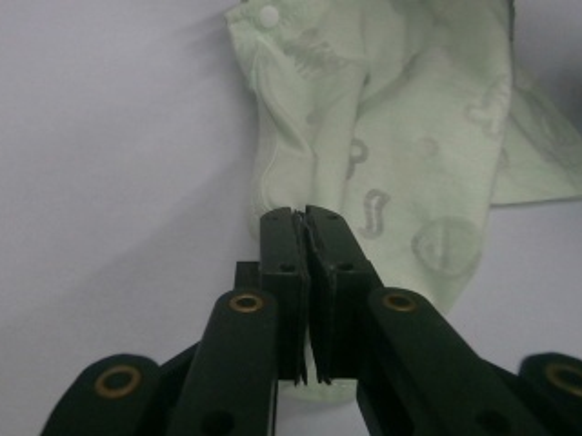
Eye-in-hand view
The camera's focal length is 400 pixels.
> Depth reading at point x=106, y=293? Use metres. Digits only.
0.129
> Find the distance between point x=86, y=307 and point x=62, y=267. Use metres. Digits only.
0.017
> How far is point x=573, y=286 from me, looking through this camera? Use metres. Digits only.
0.178
